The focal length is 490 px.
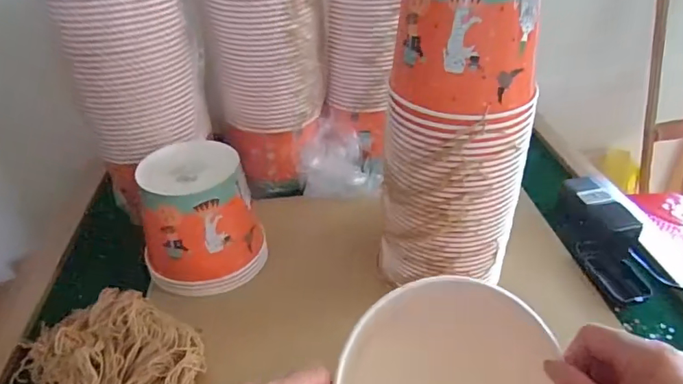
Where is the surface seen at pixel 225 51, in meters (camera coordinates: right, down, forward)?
(-0.166, -0.203, 0.710)

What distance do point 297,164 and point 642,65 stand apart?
80.4 centimetres

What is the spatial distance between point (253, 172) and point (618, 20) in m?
0.83

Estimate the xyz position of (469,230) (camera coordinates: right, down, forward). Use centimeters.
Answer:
(14.5, 4.3, 56.0)

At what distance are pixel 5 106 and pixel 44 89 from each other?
0.280 ft

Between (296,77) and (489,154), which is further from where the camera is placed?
(296,77)

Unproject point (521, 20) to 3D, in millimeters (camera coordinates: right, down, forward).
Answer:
(164, -157, 451)

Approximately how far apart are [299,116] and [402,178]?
26.0 cm

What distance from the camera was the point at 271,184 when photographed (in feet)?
2.71

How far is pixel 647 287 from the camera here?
625mm

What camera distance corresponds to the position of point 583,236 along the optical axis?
71.5 cm

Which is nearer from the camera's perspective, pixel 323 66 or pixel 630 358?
pixel 630 358

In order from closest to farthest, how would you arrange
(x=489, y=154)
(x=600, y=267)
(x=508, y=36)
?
(x=508, y=36), (x=489, y=154), (x=600, y=267)

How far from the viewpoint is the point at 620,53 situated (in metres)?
1.07

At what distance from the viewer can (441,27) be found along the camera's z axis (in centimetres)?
45.5

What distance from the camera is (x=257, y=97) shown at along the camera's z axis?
737 millimetres

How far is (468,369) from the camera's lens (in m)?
0.46

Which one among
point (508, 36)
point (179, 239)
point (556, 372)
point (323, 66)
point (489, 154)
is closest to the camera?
point (556, 372)

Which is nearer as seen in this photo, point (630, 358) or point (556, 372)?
point (630, 358)

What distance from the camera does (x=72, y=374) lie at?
50.5cm

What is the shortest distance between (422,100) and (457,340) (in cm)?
23.5

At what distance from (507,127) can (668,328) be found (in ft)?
1.12

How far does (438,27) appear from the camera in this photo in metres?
0.46
